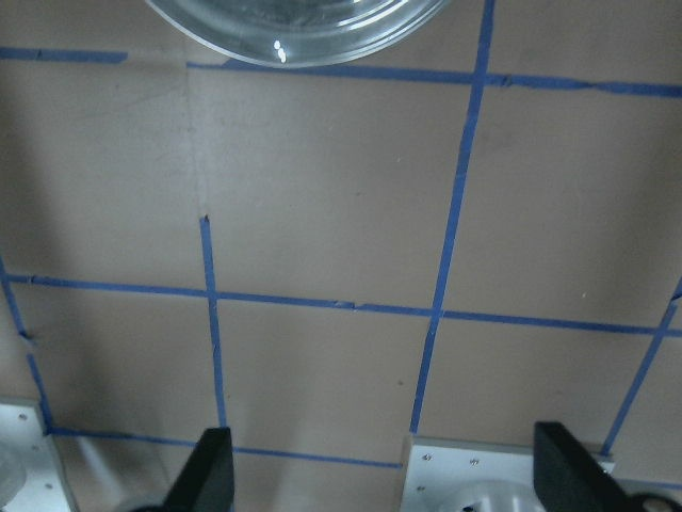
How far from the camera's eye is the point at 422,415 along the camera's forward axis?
606 millimetres

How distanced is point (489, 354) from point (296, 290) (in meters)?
0.227

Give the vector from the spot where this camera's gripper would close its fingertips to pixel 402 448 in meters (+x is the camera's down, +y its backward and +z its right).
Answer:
(0.190, -0.477, 0.064)

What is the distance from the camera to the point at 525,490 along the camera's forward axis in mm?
630

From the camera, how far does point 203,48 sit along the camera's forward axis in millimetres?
421

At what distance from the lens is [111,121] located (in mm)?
458

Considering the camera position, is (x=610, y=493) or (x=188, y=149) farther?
(x=188, y=149)

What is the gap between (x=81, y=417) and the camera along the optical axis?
659 mm

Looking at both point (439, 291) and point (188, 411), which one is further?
point (188, 411)

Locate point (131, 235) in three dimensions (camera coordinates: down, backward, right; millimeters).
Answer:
(-22, -517, -221)

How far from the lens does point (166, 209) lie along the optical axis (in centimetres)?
49.9

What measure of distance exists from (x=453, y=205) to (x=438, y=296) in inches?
4.08

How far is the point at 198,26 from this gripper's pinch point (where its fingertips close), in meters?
0.279

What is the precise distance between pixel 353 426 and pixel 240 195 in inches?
12.90

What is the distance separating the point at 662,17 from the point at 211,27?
34.0cm

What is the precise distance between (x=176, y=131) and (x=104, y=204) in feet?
0.378

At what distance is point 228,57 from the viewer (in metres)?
0.422

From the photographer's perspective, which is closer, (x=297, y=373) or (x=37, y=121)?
(x=37, y=121)

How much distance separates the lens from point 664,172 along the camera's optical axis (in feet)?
1.443

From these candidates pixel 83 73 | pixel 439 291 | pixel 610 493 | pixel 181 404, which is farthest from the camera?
pixel 181 404

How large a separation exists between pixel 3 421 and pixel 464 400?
60.3 centimetres

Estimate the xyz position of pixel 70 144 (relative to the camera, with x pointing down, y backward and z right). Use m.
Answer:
(-0.107, -0.473, -0.260)

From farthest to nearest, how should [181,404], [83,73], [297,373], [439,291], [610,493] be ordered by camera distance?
[181,404] → [297,373] → [439,291] → [83,73] → [610,493]

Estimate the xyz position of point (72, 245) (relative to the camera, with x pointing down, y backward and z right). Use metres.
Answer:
(-0.011, -0.529, -0.289)

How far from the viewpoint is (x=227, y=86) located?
1.426 feet

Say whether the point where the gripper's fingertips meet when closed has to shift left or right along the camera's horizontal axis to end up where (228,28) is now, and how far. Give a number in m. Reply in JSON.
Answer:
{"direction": "left", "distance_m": 0.085}

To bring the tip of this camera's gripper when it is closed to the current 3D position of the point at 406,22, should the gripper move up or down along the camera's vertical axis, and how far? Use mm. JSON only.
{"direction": "up", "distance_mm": 200}
